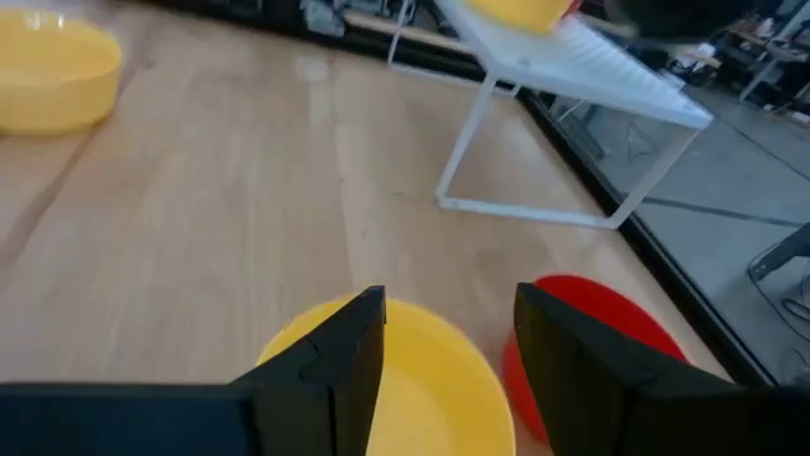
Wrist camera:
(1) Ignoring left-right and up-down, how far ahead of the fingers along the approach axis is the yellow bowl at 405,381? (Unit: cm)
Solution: 9.2 cm
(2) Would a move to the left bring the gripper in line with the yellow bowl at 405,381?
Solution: yes
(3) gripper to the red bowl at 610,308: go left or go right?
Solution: right
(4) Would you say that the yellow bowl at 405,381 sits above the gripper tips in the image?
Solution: no
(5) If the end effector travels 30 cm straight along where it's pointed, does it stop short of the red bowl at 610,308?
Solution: no
